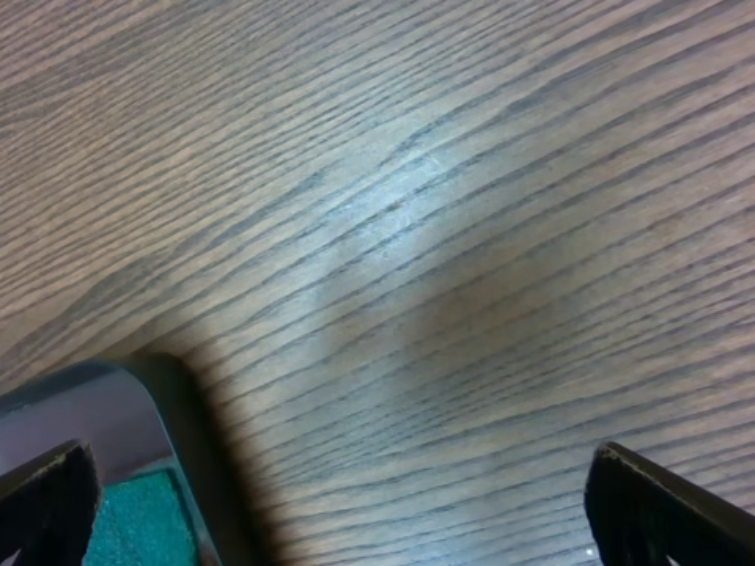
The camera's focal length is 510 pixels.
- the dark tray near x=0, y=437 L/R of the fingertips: left
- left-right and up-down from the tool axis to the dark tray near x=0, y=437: 0.17 m to the left, 0.10 m down
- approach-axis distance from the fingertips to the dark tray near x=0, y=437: 0.12 m
